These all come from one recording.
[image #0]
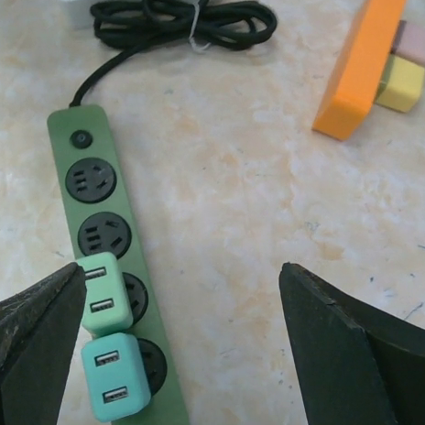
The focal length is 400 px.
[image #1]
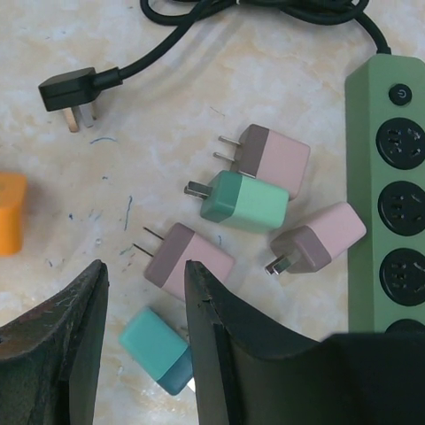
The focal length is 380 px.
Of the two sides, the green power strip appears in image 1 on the right.
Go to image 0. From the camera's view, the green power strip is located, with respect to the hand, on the left.
